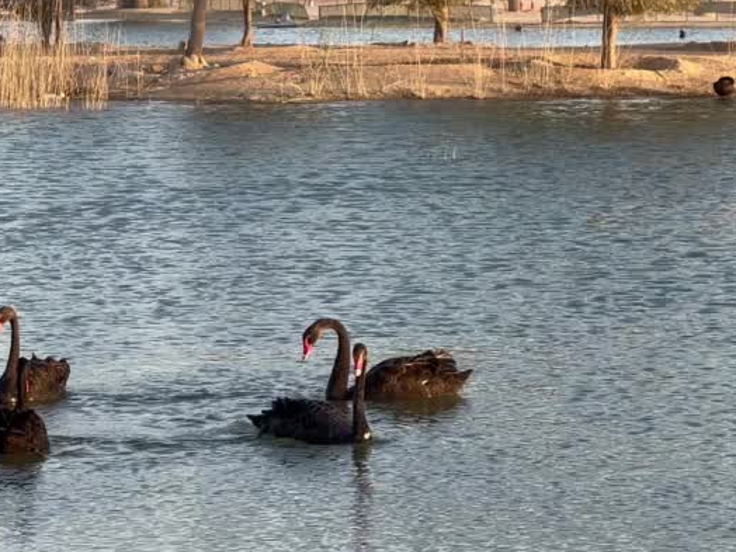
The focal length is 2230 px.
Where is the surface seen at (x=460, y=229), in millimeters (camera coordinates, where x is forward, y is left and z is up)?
(27948, -1148, 578)

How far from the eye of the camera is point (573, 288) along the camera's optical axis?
74.6 feet

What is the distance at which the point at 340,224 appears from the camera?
28668 mm

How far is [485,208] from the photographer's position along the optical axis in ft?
99.6

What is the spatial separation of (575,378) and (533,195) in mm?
14282

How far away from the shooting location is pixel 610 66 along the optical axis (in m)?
54.8

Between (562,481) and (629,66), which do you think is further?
(629,66)

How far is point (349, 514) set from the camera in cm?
1320

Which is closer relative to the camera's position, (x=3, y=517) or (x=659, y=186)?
(x=3, y=517)

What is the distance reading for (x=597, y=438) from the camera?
15.2m

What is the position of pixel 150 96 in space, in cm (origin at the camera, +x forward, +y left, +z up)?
(5287, 514, 425)

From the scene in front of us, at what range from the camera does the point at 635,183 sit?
110 feet

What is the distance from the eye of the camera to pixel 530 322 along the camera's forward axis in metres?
20.6

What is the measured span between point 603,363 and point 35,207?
13719 millimetres

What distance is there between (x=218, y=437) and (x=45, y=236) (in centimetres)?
1251

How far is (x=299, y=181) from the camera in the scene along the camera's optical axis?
33998 millimetres

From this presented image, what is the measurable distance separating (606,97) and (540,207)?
22128mm

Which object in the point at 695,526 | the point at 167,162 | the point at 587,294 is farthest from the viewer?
the point at 167,162

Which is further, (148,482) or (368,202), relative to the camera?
(368,202)

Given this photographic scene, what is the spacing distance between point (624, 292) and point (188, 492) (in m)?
9.60

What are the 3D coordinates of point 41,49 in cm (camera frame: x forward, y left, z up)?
(5304, 776, 537)

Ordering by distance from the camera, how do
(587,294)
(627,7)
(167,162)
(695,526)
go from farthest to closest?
(627,7), (167,162), (587,294), (695,526)

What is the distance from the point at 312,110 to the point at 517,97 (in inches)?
214
